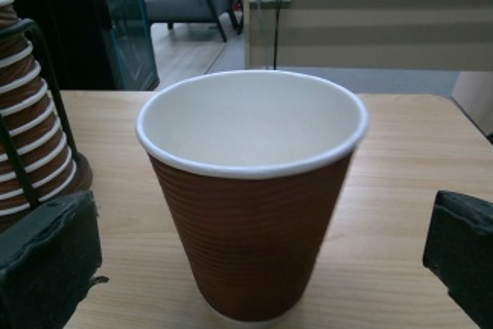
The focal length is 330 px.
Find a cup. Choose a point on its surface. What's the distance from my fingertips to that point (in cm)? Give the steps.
Where the fingertips would meet: at (259, 201), depth ≈ 11.2 cm
Cup: at (251, 189), depth ≈ 10.1 cm
Forward = object depth - fingertip depth = 10.1 - 11.2 = -1.1 cm
Right of the fingertips ≈ -0.3 cm
Down from the fingertips ≈ -0.4 cm
Straight-line distance = sqrt(forward^2 + right^2 + down^2) = sqrt((-1.1)^2 + (-0.3)^2 + (-0.4)^2) = 1.2 cm
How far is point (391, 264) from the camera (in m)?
0.199
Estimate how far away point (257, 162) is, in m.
0.180
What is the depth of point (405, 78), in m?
2.205
